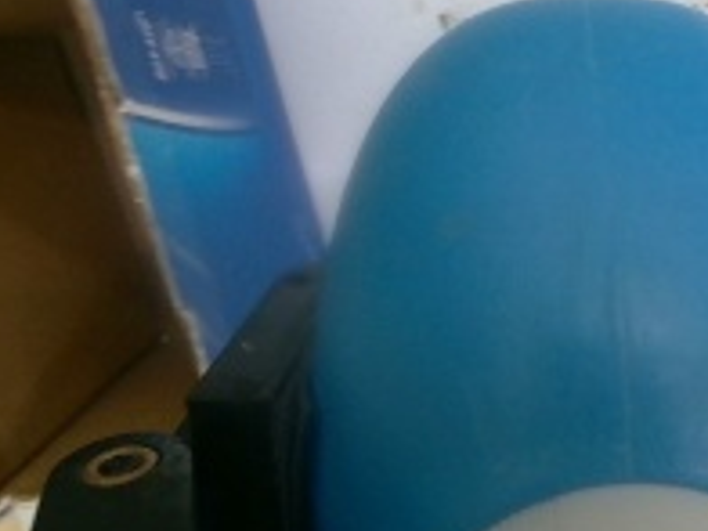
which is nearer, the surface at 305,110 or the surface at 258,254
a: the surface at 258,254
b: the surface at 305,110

a

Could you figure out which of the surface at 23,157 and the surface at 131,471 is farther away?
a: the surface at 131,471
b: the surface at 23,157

b

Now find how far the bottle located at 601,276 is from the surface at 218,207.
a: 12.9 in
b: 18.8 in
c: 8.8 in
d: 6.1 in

c

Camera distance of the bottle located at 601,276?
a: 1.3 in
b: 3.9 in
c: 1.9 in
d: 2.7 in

d

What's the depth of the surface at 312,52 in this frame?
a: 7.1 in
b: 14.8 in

b

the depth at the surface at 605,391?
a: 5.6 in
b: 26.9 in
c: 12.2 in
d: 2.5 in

d

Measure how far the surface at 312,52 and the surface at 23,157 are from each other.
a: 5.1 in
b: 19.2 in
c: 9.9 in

a

